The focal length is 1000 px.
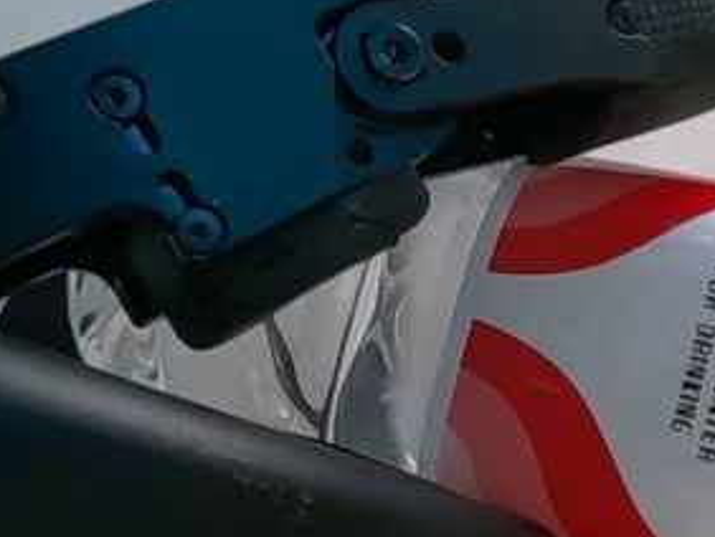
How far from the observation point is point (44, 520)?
58mm

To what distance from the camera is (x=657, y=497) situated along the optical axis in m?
0.086

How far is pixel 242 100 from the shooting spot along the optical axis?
0.265ft

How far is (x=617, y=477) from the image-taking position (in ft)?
0.289
